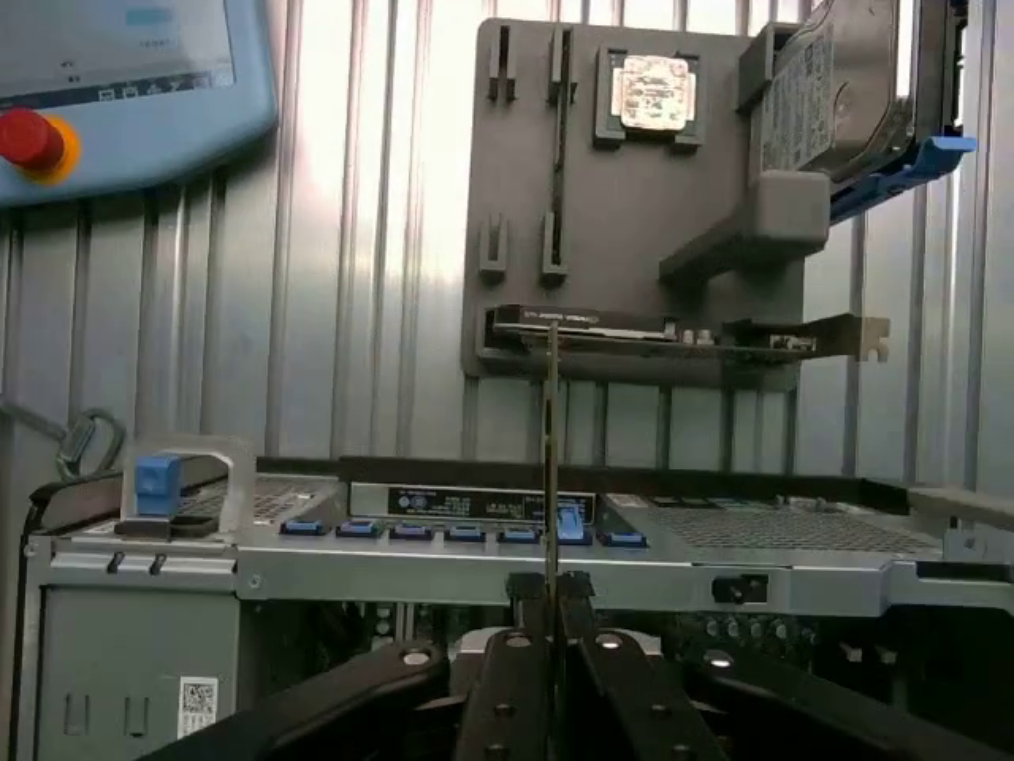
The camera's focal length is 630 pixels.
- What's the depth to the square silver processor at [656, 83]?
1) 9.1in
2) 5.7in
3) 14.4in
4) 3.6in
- 3
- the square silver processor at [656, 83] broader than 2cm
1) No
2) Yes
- 2
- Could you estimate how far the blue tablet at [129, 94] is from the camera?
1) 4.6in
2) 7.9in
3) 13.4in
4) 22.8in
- 3
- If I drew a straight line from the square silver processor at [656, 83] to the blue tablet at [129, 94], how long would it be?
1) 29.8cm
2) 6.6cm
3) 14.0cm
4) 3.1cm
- 1
